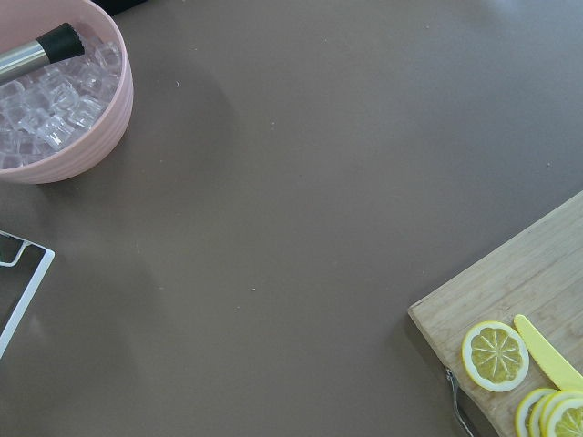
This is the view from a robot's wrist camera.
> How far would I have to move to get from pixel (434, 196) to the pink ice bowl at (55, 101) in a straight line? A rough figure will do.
around 39 cm
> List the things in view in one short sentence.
A pink bowl of ice with a black-tipped metal tool, a white-edged object at the left, and a cutting board with lemon slices and a yellow knife sit on a grey-brown surface.
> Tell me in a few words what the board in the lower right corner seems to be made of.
Light-coloured wood or bamboo
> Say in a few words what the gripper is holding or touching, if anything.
Nothing that can be seen
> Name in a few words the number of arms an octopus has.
Eight arms
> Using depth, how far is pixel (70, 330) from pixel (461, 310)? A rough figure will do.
around 37 cm
